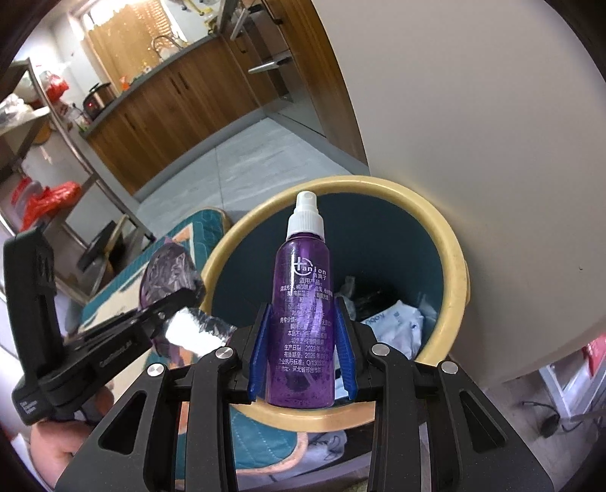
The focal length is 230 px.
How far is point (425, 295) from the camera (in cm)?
23.4
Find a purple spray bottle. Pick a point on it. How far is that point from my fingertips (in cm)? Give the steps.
Where the fingertips would meet: pixel (305, 314), depth: about 12.9 cm
Purple spray bottle: pixel (302, 342), depth: about 9.9 cm
Ahead = object depth - fingertip depth = 9.9 - 12.9 = -3.0 cm
Right of the fingertips: about -0.2 cm
Down from the fingertips: about 0.5 cm
Distance = sqrt(ahead^2 + right^2 + down^2) = sqrt((-3.0)^2 + (-0.2)^2 + 0.5^2) = 3.0 cm
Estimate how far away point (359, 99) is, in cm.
20.0
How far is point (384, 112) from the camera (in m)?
0.179
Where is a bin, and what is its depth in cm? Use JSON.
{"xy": [386, 234], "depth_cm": 26.5}
